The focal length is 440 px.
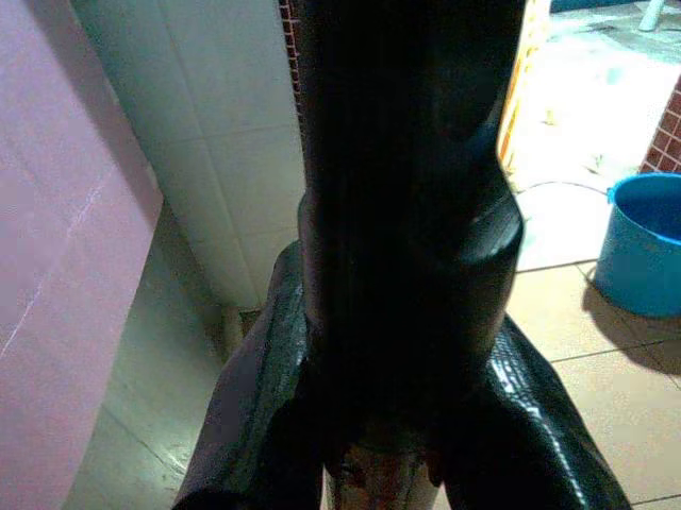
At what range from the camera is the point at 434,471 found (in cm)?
7.0

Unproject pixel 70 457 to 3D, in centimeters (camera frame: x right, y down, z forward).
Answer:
(-23.6, 17.3, 36.9)

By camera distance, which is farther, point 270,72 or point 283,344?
point 270,72

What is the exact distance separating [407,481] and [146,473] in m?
0.599

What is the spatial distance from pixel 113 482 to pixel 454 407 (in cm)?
54.3

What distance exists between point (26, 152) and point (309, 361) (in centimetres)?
45.4

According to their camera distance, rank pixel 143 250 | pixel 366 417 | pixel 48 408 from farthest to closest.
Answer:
1. pixel 143 250
2. pixel 48 408
3. pixel 366 417

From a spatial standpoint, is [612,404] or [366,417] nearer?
[366,417]

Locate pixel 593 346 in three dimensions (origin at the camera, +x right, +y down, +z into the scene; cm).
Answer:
(53.2, 19.9, 94.4)

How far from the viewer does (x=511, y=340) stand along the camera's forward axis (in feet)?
0.215

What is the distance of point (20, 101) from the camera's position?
40.4cm

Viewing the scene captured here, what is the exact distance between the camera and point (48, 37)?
1.555 ft

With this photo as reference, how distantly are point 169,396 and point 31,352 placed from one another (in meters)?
0.339

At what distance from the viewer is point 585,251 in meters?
1.152

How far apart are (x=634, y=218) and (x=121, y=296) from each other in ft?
3.577

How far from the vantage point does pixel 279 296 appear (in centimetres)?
7.0

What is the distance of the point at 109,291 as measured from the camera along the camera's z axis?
1.585ft

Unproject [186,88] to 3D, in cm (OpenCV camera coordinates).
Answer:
(-27.4, -28.4, 73.9)

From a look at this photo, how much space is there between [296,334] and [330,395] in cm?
1.0

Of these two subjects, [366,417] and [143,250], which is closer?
[366,417]

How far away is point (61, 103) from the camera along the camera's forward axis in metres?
0.471

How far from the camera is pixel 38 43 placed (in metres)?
0.453

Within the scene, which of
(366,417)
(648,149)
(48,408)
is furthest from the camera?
(648,149)
